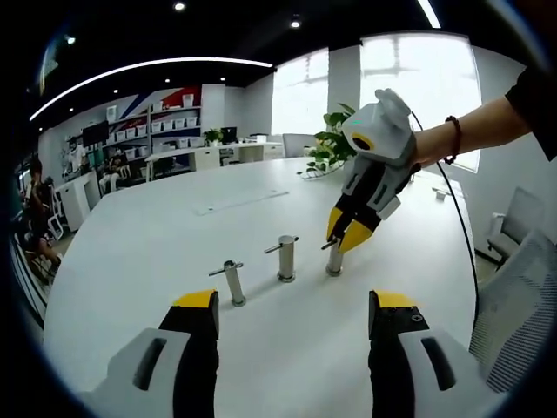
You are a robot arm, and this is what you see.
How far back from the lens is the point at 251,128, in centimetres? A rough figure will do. 508 cm
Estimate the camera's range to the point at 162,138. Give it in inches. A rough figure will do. 153 in
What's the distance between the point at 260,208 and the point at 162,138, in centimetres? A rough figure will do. 524 cm
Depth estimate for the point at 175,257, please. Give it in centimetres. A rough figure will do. 27 cm
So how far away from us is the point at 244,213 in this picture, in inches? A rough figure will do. 17 in
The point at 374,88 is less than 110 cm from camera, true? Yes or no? no
